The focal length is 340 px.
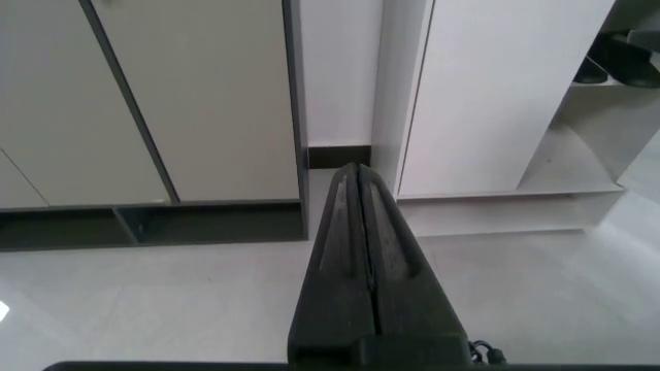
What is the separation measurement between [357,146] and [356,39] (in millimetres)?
260

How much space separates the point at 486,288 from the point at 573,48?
0.420 m

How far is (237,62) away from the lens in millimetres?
439

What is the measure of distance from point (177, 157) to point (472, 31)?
0.463 m

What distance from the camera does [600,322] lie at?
0.595 meters

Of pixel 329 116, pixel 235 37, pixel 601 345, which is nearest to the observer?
pixel 235 37

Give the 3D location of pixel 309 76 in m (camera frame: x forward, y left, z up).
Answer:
(0.728, 0.043, 0.246)

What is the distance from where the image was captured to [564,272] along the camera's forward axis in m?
0.663

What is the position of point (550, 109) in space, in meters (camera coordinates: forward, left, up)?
(0.514, -0.338, 0.124)

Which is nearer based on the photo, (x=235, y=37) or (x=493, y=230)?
(x=235, y=37)

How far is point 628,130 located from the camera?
24.34 inches

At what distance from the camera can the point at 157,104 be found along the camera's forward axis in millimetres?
474

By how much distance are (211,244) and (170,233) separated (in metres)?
0.086

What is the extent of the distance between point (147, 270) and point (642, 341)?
898 millimetres

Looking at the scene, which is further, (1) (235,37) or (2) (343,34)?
(2) (343,34)

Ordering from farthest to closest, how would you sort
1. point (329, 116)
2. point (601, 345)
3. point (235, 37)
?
point (329, 116) > point (601, 345) > point (235, 37)

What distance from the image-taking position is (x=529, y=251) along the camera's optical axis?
69.4cm

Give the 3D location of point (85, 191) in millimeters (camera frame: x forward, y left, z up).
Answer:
(576, 421, 0)

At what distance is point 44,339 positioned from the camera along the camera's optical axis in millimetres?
560

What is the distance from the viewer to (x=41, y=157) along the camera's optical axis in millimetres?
524

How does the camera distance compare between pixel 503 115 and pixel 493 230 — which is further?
pixel 493 230

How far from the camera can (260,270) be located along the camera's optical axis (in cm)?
66.0

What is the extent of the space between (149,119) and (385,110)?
40.6 centimetres
